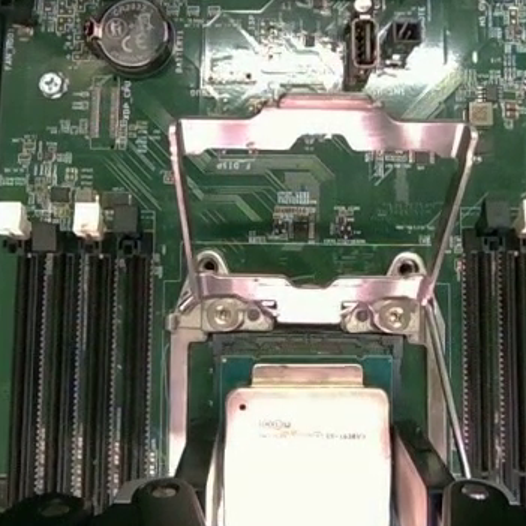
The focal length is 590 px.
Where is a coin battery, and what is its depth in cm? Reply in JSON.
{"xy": [135, 33], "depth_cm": 16.8}
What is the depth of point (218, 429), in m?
0.147
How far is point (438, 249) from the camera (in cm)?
16.1
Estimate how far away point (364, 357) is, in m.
0.156
